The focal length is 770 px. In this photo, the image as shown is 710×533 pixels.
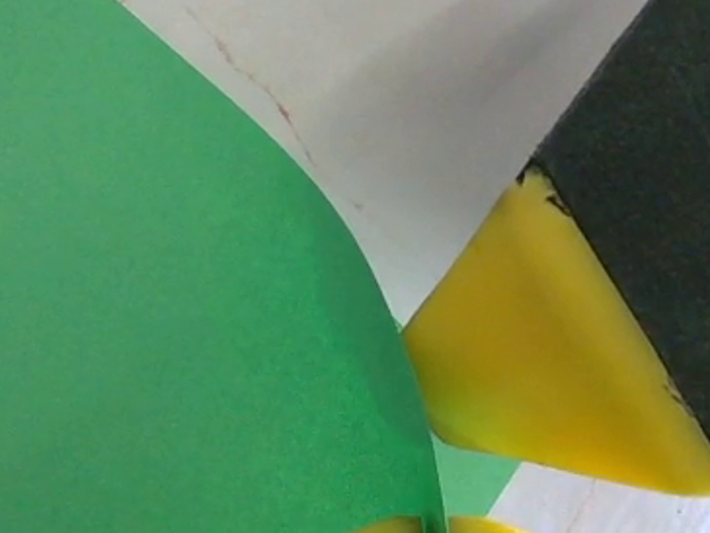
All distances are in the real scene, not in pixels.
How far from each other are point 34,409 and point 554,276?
0.091 m

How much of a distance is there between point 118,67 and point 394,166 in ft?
0.185

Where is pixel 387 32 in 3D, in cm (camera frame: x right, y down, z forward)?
(0.7, -5.1, 16.7)

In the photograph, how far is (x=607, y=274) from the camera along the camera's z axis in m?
0.069

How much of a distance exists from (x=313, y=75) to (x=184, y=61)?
0.026 meters

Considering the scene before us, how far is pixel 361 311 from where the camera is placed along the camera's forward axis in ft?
0.494

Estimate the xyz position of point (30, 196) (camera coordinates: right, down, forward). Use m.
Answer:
(-0.054, -0.012, 0.132)

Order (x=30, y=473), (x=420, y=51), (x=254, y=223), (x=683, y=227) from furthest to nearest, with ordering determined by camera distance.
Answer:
(x=420, y=51)
(x=254, y=223)
(x=30, y=473)
(x=683, y=227)

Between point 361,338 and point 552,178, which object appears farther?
point 361,338

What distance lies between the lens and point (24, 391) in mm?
126

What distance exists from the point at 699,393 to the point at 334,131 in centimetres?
10.4

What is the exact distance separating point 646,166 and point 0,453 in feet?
0.345

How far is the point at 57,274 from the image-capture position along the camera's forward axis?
131mm

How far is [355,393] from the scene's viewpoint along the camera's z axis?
0.147m

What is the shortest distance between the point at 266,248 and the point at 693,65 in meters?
0.095

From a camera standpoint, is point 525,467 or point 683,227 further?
point 525,467

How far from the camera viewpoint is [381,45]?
16.5 centimetres

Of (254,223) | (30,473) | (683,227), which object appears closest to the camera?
(683,227)

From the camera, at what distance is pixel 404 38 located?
16.8cm

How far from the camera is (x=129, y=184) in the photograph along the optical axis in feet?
0.455

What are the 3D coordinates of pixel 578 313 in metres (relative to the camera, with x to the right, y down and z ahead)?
(0.021, 0.004, 0.070)

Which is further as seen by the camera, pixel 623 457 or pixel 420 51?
pixel 420 51

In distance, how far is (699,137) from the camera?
6.4cm
